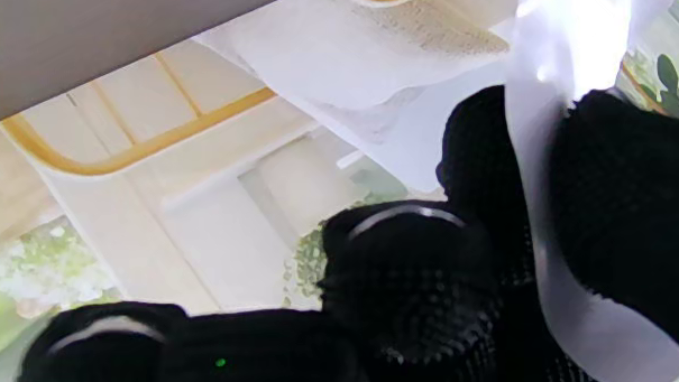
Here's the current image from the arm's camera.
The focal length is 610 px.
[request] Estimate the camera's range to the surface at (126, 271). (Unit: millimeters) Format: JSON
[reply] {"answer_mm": 438}
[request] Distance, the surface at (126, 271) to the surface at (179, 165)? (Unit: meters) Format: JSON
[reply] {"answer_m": 0.088}
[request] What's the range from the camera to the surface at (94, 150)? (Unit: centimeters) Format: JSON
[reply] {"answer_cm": 46.0}
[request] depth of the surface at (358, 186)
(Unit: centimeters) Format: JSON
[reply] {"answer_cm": 49.6}
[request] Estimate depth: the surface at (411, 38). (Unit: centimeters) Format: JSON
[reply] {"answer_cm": 56.2}
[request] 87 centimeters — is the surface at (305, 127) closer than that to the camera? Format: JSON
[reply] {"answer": true}
